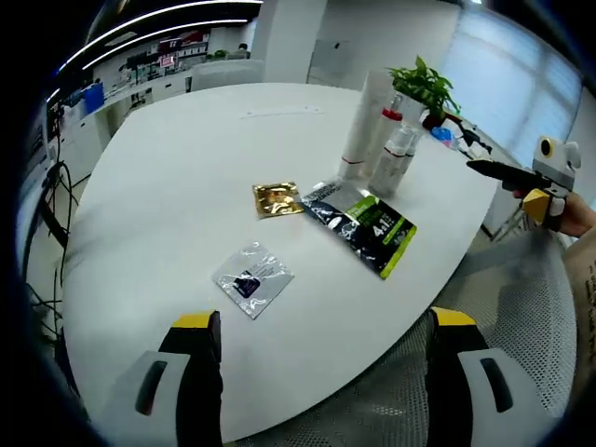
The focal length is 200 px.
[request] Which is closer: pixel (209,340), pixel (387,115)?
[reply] Pixel (209,340)
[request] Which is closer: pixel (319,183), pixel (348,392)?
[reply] Pixel (348,392)
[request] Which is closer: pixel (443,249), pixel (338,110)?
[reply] Pixel (443,249)
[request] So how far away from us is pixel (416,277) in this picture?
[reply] 22.4 cm
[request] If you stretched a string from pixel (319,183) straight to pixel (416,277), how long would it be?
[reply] 19.6 cm
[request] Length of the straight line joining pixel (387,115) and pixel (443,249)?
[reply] 23.3 cm
